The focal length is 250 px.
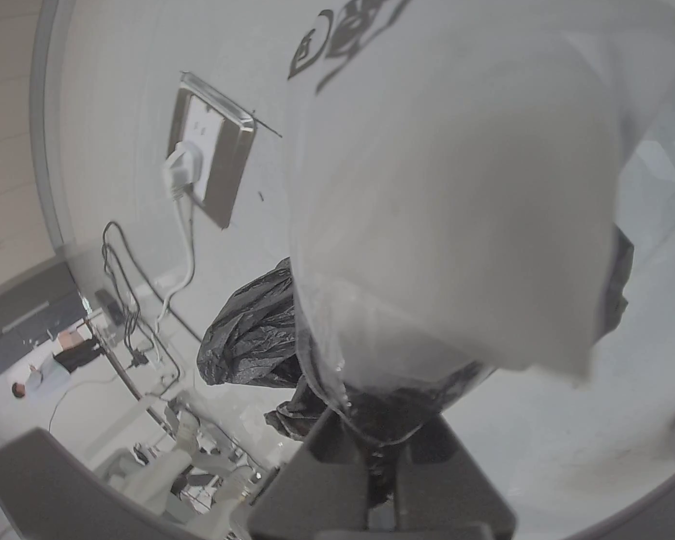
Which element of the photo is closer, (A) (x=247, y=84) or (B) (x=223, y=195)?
(A) (x=247, y=84)

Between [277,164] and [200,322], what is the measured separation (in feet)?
1.01

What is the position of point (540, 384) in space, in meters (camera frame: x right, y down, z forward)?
(0.164, 0.103, 0.159)

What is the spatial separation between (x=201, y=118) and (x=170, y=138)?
6.8 centimetres

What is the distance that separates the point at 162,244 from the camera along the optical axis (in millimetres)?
328

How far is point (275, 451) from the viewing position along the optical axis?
57.3 centimetres

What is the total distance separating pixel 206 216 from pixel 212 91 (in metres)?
0.12

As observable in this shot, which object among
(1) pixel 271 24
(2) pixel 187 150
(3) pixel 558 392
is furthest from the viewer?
(2) pixel 187 150

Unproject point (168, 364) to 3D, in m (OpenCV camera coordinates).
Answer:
(-0.475, 0.269, 0.628)

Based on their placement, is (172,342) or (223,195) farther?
(172,342)

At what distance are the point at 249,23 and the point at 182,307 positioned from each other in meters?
0.40

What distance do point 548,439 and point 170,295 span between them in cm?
55.2

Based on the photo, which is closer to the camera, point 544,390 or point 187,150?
point 544,390

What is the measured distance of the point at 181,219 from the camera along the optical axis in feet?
0.88

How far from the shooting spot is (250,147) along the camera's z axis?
0.587 feet

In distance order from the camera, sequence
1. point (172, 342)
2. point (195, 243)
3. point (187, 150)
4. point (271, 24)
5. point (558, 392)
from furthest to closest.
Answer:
1. point (172, 342)
2. point (195, 243)
3. point (187, 150)
4. point (558, 392)
5. point (271, 24)

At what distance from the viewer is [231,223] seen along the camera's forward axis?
23.0 cm

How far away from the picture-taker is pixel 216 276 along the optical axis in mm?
288

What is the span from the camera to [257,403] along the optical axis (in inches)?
17.10

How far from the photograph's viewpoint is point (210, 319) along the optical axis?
0.35 m

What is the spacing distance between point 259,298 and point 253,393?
40.3cm

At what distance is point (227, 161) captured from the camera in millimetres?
195

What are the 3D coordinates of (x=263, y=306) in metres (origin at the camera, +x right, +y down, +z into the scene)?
(-0.027, 0.014, 0.093)
